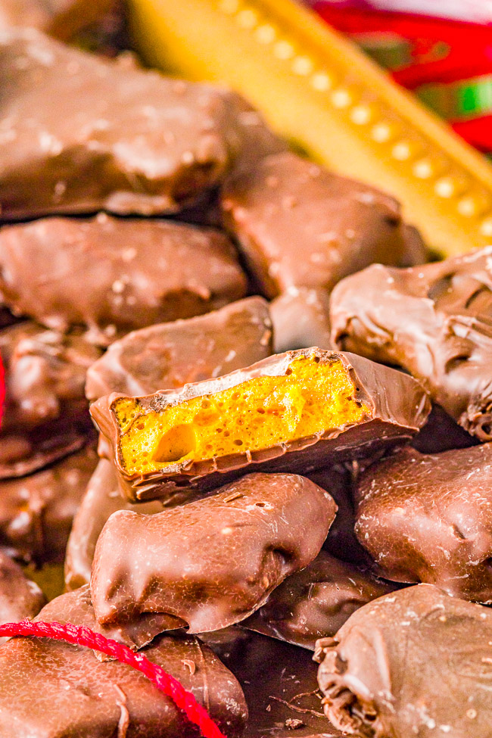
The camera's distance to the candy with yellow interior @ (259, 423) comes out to 0.162 m.
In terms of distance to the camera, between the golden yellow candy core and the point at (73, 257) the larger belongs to the point at (73, 257).
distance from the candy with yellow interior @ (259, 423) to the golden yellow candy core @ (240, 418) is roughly 0.003 m
